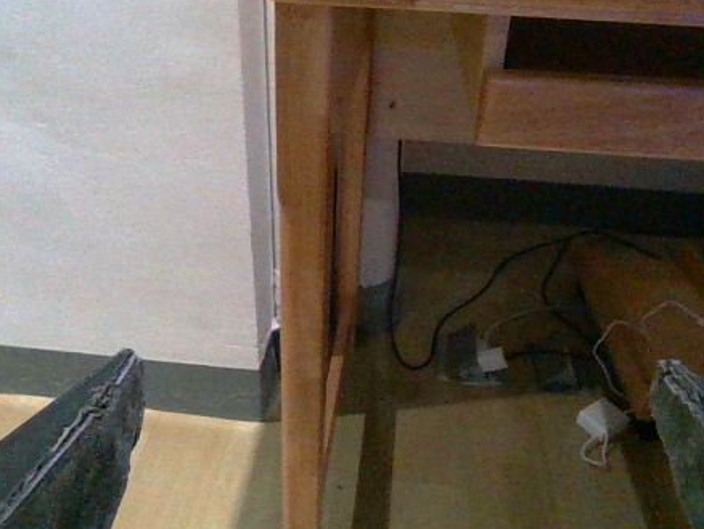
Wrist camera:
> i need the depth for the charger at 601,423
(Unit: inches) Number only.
40.5
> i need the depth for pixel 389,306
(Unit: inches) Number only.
45.0
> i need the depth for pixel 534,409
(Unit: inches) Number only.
42.3
